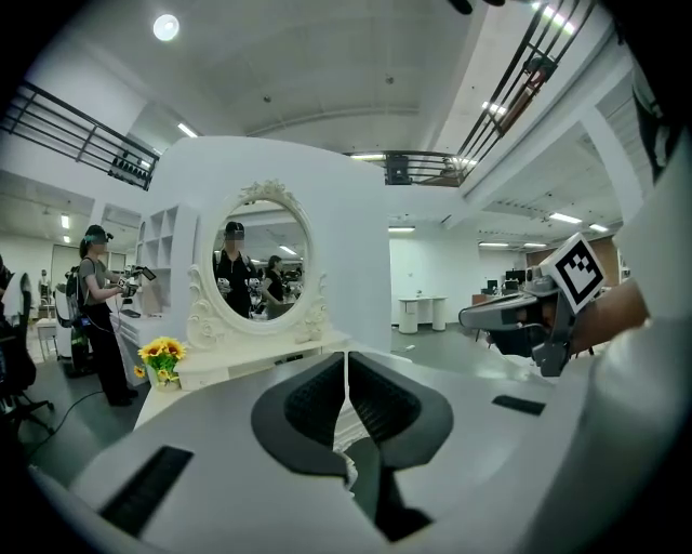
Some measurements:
Need depth of the surface at column 372, row 319 from the camera. Use meters.
Answer:
1.096 m, roughly.
Relative to the camera, is the surface at column 370, row 225 nearer than the surface at column 254, row 327?
Answer:
No.
Nearer to camera: the surface at column 393, row 141, or the surface at column 338, row 271?
Answer:
The surface at column 338, row 271 is in front.
Straight-line distance, the surface at column 370, row 225 to the surface at column 391, row 129? Use meters.
Answer:
That's roughly 4.094 m.
If I'm looking through this camera, how far away is the surface at column 343, row 132? Use meters.
Answer:
The depth is 3.543 m.
what is distance of the surface at column 391, row 129 to the camera
Use meters.
Answer:
Somewhere near 3.269 m.
